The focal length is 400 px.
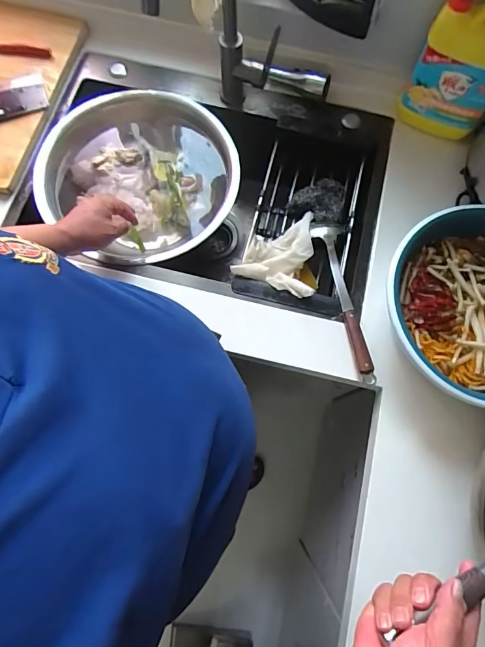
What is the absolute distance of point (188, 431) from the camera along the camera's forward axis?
1.018 ft

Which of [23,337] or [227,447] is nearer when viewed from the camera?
[23,337]

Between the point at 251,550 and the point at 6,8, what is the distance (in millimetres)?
1536

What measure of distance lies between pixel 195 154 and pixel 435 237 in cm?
51.6

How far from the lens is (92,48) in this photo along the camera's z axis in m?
0.835

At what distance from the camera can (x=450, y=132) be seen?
0.757 m

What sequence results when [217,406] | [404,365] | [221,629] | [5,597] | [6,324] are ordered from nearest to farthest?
[5,597]
[6,324]
[217,406]
[404,365]
[221,629]

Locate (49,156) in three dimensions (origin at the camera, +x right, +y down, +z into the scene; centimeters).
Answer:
(-36.4, -31.7, 77.6)

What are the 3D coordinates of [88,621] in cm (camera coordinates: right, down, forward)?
(-7.0, 13.6, 18.6)

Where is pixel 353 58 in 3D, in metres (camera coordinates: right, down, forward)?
(0.218, -0.518, 0.770)

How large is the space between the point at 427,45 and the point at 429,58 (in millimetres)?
20

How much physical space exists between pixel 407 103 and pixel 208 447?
762 millimetres

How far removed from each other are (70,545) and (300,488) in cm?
119.6

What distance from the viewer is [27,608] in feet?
0.566

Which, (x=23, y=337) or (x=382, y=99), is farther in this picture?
(x=382, y=99)

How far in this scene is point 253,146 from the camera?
0.876 m

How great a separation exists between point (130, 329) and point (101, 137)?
26.76 inches

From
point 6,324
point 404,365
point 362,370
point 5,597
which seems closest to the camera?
point 5,597

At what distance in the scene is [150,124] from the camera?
848mm

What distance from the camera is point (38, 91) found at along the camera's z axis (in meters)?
0.769

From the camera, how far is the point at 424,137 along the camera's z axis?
2.603 feet

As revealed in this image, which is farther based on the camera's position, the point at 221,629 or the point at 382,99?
the point at 221,629

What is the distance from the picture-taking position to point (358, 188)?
76.1 cm
